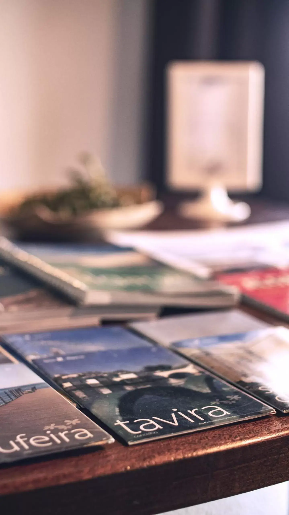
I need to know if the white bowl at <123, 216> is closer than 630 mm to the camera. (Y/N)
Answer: N
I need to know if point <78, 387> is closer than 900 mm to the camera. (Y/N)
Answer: Y
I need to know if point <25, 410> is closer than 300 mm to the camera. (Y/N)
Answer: N
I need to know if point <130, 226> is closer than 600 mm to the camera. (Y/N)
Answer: N
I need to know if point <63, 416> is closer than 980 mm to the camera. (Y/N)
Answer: Y
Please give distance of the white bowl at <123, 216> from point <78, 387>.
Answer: About 43.3 cm, straight-line.
